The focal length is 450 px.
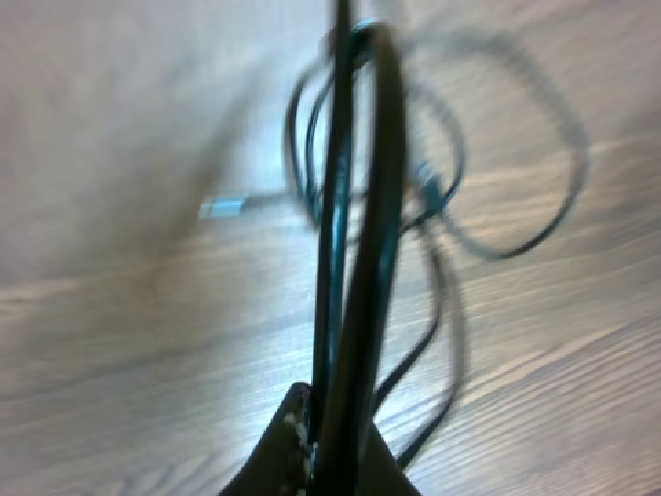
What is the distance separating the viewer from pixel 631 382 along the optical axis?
16.21 inches

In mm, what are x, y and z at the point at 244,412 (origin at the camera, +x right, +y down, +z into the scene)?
(-66, 127, 345)

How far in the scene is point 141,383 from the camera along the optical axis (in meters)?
0.327

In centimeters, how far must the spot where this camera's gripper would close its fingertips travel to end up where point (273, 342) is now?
25.3

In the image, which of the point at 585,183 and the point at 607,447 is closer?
the point at 585,183

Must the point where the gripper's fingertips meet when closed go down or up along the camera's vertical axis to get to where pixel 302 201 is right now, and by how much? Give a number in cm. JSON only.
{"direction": "up", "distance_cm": 6.8}

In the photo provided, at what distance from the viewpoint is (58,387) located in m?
0.316

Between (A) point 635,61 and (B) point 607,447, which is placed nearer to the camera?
(A) point 635,61

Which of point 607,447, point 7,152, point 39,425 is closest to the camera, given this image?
point 7,152

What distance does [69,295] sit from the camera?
12.18 inches

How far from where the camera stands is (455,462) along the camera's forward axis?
0.388 m

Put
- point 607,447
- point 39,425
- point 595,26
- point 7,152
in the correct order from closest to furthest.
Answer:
point 7,152 < point 39,425 < point 595,26 < point 607,447

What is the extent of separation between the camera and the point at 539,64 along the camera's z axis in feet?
1.150

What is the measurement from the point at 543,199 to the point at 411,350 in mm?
166

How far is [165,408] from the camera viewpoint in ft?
1.093

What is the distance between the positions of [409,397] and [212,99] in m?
0.277

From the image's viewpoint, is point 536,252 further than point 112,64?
Yes

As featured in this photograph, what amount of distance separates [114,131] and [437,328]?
0.282m

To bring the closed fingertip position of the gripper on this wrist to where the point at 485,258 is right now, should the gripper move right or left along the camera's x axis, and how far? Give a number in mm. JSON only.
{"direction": "right", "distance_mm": 128}

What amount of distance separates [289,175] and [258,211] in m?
0.035

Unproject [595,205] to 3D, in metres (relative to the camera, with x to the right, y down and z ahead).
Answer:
(0.226, -0.036, 0.378)

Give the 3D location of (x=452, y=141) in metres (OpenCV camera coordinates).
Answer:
(0.095, -0.083, 0.346)

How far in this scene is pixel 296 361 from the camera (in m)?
0.346

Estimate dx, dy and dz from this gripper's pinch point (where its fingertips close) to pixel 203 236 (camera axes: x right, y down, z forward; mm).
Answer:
(-90, -42, 226)

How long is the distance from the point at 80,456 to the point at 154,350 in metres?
0.096

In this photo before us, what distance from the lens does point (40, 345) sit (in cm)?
31.0

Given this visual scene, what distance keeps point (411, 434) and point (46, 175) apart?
33.9cm
